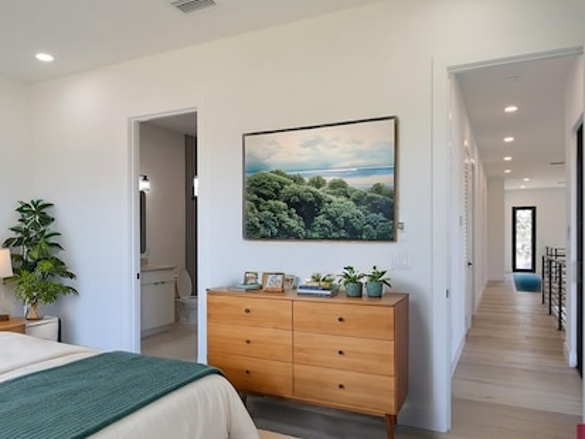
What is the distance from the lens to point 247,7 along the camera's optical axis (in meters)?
3.06

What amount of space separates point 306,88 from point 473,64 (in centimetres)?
117

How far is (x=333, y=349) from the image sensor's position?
2.57m

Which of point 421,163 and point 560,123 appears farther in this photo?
point 560,123

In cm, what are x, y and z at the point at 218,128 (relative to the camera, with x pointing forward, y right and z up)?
(355, -63, 77)

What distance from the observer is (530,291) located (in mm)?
9867

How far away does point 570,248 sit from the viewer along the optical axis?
14.6ft

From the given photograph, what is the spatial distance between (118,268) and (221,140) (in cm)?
164

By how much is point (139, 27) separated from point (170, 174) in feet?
10.2

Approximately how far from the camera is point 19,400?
1708mm

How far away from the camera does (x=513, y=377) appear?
3.80 m

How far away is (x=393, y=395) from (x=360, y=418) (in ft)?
2.04

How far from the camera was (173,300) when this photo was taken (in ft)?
18.7

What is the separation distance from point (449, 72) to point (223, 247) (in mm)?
2148

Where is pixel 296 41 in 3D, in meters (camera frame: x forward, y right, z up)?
(3.27, 0.03, 1.37)

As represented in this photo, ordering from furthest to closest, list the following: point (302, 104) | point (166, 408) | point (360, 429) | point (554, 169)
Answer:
point (554, 169)
point (302, 104)
point (360, 429)
point (166, 408)

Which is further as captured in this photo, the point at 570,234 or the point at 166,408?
the point at 570,234

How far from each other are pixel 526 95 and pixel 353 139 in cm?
281

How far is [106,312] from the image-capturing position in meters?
4.01

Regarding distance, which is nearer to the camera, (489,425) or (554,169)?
(489,425)

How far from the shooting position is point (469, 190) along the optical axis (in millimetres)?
5680

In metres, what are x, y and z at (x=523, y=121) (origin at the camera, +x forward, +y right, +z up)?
(5.76, 3.15, 1.33)

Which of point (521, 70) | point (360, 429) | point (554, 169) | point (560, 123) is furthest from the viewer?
point (554, 169)
